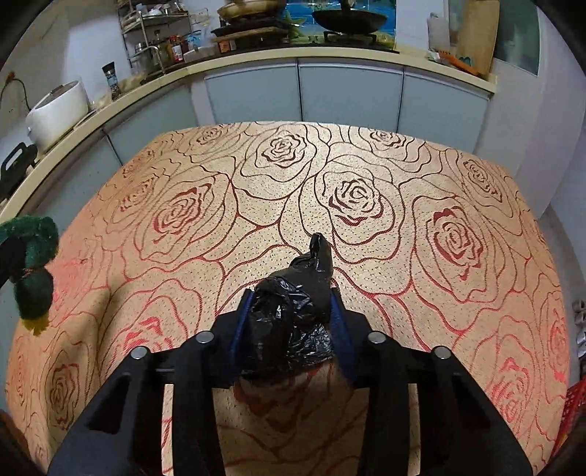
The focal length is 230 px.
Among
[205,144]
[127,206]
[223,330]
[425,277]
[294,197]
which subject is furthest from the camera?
[205,144]

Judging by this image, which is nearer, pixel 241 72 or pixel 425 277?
pixel 425 277

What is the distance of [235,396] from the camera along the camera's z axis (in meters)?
0.102

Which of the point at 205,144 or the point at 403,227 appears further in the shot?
the point at 205,144

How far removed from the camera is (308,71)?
602 mm

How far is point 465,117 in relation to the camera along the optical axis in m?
0.561

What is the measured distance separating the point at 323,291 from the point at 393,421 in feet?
0.250

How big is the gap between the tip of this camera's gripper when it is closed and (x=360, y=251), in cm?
6.2

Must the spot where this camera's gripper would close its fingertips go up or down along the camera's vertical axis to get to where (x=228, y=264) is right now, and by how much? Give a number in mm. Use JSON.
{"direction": "up", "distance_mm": 19}

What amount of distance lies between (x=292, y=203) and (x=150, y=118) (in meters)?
0.675

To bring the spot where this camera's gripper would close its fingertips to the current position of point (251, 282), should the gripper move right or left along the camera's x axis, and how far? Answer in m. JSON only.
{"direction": "left", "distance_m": 0.028}

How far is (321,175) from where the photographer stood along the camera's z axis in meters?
0.216

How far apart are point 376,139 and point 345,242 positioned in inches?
7.10

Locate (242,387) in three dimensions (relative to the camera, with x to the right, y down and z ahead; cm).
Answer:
(-2.7, 8.3, 10.5)

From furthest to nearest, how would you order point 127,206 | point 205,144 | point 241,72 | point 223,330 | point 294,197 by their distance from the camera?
point 241,72
point 205,144
point 127,206
point 294,197
point 223,330

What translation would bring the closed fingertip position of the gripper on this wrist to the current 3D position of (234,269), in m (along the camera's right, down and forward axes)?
(-0.041, -0.016, 0.027)

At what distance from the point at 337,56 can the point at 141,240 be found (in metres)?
0.762

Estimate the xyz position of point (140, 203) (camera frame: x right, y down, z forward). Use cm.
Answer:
(-18.1, -4.5, 22.4)

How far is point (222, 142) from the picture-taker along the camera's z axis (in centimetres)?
29.1

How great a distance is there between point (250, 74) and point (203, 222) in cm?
73.0

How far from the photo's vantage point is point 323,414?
0.092 metres

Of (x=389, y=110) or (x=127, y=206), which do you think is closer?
(x=127, y=206)

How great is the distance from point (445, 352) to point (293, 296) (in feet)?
0.245

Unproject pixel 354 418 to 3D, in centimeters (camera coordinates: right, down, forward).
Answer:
(3.3, 9.4, 8.9)

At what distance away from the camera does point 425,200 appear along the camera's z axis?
0.184m

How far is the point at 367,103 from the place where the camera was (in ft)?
2.135

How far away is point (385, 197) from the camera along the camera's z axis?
188 millimetres
